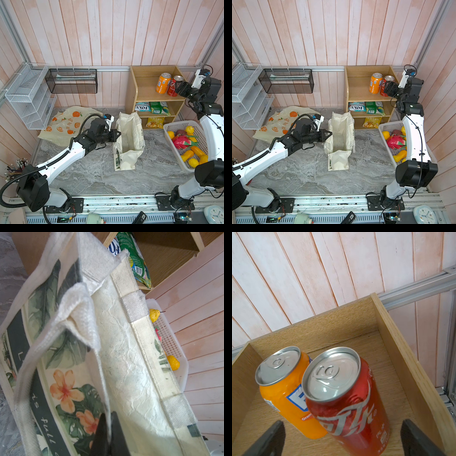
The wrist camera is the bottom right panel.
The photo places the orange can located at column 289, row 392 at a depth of 0.14 m.
